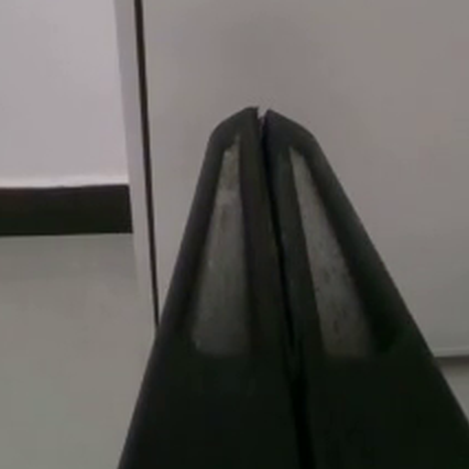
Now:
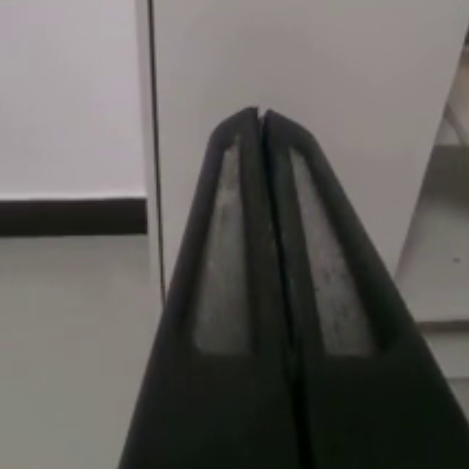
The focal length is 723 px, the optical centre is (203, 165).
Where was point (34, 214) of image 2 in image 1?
out of view
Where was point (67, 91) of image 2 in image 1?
[21, 36]
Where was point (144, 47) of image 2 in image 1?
out of view
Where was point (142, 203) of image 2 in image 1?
[128, 192]
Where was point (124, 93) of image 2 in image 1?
[100, 37]
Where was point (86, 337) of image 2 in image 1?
[54, 373]
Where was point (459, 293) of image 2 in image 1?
out of view
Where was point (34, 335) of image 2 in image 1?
out of view
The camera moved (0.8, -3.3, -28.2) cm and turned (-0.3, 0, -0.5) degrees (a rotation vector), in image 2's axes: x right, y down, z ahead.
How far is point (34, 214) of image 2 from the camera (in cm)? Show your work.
In image 1: out of view, so can't triangulate
Depth by eye ≈ 116.9 cm
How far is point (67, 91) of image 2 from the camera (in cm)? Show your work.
In image 1: (21, 36)
Lens distortion: small
With the camera's turn undone = (21, 36) rotated by (0.3, 0, 0.5) degrees = (22, 31)
Parallax in y = 31 - 91 = -60 px
Pixels from centre = 31 - 165 = -134 px
Depth = (focal length * move down - pixels from centre * move ahead) / parallax = (723 * (-3.3) - (-134) * (-28.2)) / (-60) = (-2385.9 - 3778.8) / (-60) = -6164.7 / (-60) = 102.7 cm
